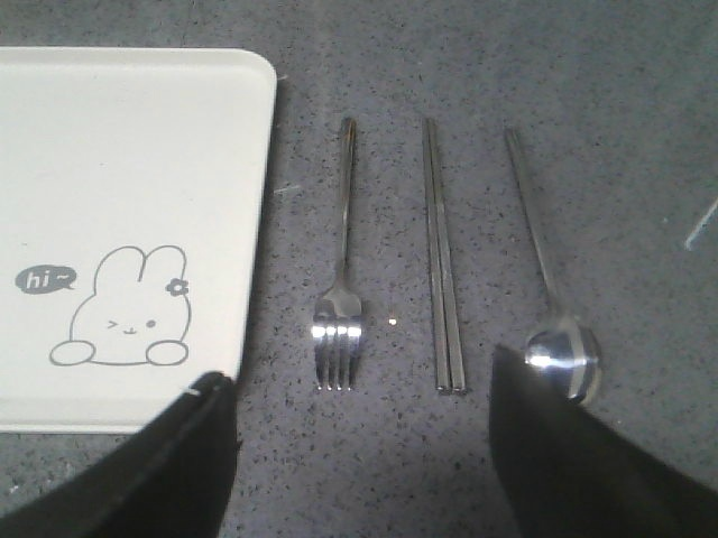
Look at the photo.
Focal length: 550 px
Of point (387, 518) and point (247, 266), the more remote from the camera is point (247, 266).
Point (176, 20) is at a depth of 42.7 cm.
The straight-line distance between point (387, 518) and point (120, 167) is 25.3 cm.
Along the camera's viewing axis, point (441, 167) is 34.4 cm out.
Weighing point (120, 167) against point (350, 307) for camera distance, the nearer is point (350, 307).
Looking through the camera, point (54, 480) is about 24.4 cm away.
